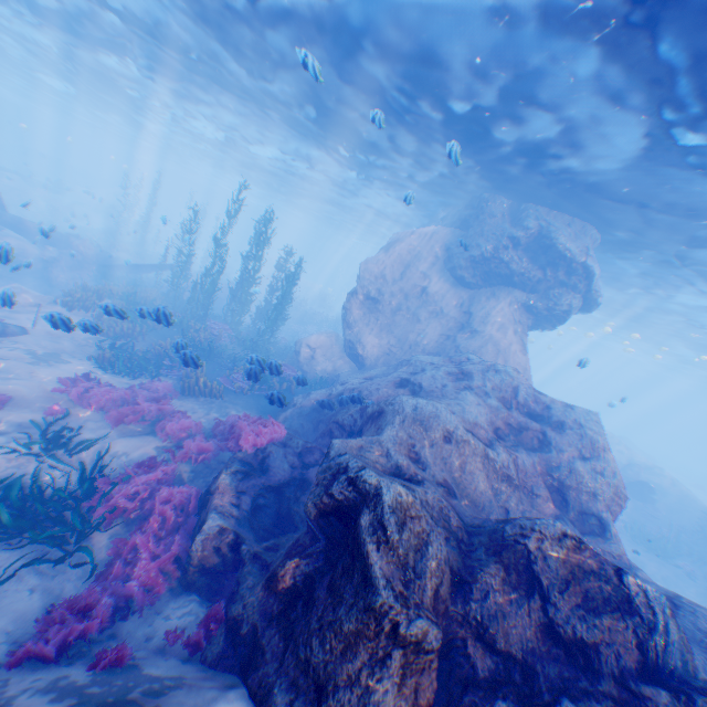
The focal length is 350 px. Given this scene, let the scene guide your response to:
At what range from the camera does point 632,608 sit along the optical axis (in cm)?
409

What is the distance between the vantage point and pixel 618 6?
6613 millimetres

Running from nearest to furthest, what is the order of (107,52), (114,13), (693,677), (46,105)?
(693,677) → (114,13) → (107,52) → (46,105)

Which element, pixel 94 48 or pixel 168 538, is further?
pixel 94 48

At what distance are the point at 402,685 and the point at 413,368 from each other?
10.4 metres

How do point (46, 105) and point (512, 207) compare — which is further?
point (46, 105)

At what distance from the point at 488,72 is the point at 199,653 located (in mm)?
13854

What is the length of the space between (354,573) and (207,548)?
320 cm

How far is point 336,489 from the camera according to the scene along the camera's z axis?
475cm

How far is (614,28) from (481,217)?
10.4 m

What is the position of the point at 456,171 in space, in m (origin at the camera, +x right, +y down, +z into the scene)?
(4.80, -8.44, 16.42)

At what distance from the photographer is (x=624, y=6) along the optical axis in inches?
259

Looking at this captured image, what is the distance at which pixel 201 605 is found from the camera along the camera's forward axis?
581cm

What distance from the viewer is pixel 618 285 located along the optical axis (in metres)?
23.2

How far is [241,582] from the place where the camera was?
531 centimetres

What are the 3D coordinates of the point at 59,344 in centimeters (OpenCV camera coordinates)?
(-1102, -35, 1323)

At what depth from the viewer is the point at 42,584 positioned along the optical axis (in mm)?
5633

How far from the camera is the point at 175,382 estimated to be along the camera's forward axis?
13688 mm

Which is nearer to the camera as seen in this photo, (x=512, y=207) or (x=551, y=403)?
(x=551, y=403)

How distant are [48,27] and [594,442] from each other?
33056 mm

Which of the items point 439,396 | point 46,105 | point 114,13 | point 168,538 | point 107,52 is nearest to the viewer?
point 168,538

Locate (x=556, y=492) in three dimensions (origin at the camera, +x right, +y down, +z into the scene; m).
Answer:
(5.00, 3.42, 8.73)

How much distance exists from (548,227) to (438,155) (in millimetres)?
5795
